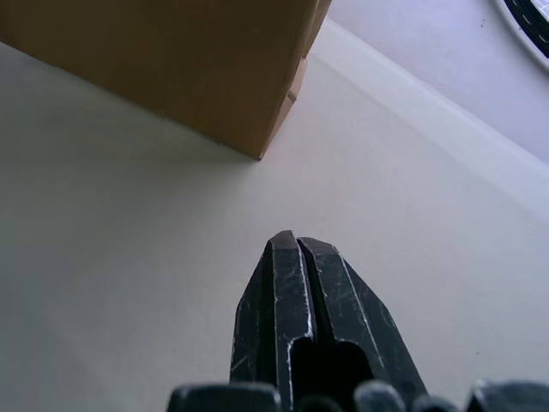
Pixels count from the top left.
- depth reading for pixel column 253, row 193: 0.18 m
- depth to pixel column 285, row 316: 0.06 m
- pixel column 244, row 343 z-depth: 0.06 m
- pixel column 251, row 187 observed depth: 0.18 m
- depth at pixel column 246, row 324: 0.06 m
- pixel column 241, row 191 camera distance: 0.18 m
- pixel column 390, row 319 depth from viewpoint: 0.06 m
